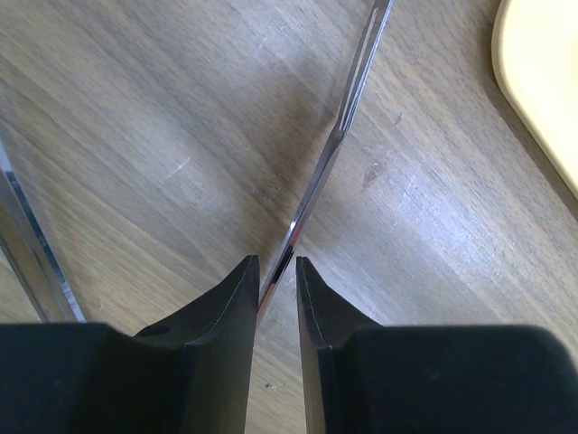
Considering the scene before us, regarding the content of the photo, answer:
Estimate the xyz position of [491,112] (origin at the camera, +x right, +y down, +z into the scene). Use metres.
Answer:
(0.083, -0.045, 0.145)

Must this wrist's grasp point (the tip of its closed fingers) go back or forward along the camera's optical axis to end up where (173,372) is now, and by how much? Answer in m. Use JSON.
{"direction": "back", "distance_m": 0.100}

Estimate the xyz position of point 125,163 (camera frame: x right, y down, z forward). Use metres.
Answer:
(-0.070, -0.024, 0.148)

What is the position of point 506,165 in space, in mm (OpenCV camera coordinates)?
(94, -24, 153)

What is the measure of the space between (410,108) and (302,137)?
0.045 meters

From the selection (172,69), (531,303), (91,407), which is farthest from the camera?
(531,303)

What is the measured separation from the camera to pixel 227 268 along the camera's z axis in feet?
0.543

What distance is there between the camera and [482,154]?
0.151m

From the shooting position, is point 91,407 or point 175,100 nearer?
point 91,407

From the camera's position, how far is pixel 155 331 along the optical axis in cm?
7.4

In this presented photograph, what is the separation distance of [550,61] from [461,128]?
39 mm

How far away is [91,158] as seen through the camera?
0.482ft

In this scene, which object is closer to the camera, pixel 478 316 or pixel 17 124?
pixel 17 124

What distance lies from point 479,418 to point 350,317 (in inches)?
2.17

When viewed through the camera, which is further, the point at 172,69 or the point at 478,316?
the point at 478,316

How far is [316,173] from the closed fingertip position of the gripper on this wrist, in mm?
43

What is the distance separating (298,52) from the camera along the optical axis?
0.445 feet

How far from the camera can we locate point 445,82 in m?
0.141

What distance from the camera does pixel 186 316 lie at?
0.280ft

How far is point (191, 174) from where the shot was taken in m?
0.150

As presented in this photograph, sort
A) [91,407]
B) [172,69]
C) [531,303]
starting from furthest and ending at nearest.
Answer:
[531,303]
[172,69]
[91,407]

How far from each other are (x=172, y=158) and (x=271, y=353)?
0.108 m

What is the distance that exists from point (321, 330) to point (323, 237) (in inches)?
3.49

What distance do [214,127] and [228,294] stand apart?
7.4cm

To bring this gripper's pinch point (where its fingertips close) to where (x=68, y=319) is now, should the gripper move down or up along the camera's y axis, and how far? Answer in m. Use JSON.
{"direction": "down", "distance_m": 0.030}

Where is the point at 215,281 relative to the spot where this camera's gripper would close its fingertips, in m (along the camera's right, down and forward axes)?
(-0.030, 0.010, 0.019)

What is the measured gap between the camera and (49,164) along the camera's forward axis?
147 mm
